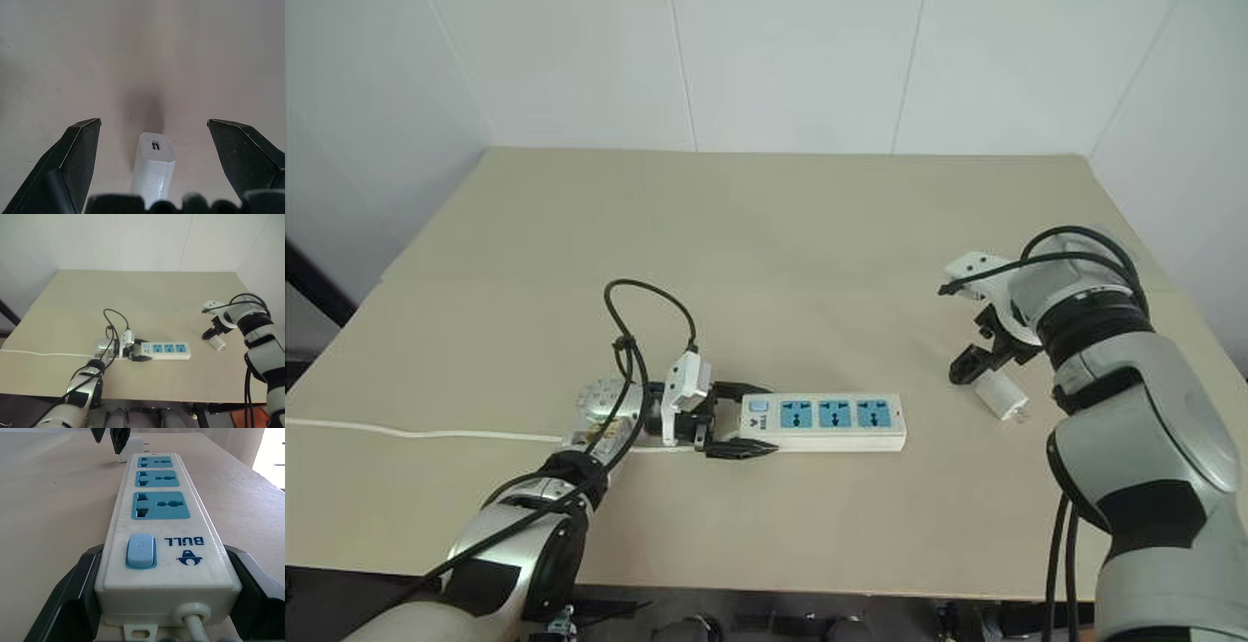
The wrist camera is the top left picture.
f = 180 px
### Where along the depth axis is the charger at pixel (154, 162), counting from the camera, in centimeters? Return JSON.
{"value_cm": 11.1}

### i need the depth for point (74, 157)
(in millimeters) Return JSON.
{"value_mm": 67}

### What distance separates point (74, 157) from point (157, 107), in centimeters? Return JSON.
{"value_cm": 8.1}

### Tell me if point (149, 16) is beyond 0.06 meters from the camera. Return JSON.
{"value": true}

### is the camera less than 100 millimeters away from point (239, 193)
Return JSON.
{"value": true}

